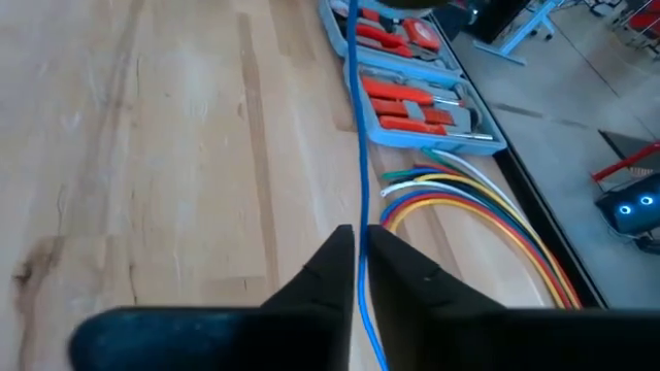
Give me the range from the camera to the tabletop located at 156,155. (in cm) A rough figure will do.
24cm from the camera.
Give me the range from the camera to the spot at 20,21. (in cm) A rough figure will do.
25cm from the camera.
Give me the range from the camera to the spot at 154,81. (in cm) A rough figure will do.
27cm from the camera.
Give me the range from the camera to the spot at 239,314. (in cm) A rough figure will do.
3cm from the camera.
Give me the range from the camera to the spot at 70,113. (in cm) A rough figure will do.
22cm from the camera.
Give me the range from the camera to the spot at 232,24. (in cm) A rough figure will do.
35cm from the camera.
